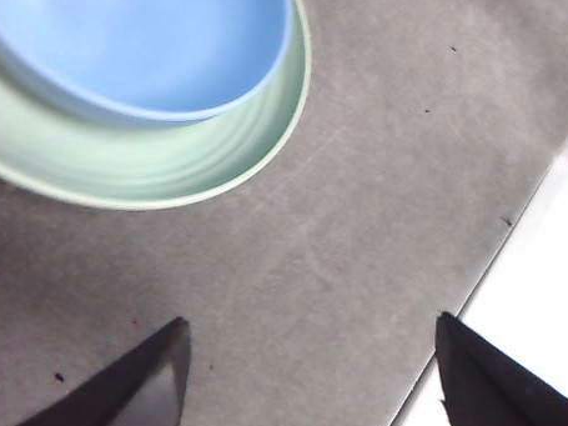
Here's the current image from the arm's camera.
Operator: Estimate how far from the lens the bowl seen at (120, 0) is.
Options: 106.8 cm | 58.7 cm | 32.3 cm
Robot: 32.3 cm
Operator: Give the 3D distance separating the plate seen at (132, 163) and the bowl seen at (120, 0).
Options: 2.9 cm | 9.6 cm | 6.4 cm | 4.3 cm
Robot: 9.6 cm
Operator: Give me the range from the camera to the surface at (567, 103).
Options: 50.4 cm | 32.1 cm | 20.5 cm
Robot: 50.4 cm
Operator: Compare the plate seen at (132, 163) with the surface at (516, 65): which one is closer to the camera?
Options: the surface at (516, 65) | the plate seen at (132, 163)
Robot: the plate seen at (132, 163)
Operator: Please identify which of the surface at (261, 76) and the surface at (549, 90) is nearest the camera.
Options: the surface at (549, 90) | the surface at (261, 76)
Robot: the surface at (261, 76)
